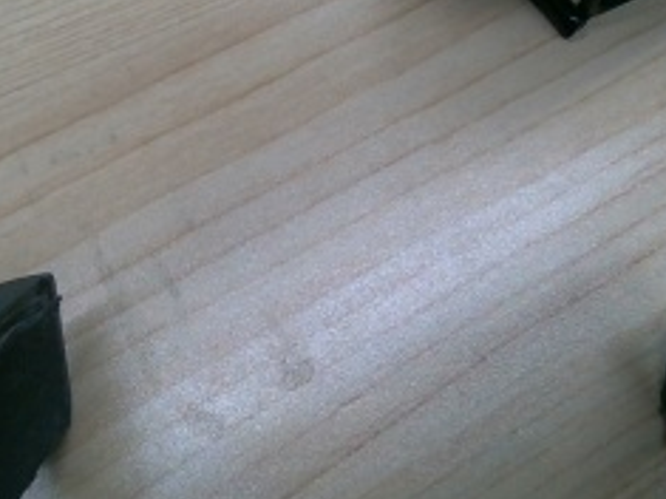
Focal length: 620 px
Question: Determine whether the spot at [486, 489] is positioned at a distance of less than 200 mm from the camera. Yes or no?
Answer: yes

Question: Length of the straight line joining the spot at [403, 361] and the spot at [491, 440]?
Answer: They're about 1.9 cm apart.

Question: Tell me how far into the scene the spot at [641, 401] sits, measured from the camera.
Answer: Roughly 10.5 cm.

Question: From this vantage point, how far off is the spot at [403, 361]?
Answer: It's 10.5 cm away.

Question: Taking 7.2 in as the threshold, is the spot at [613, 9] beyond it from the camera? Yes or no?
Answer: no

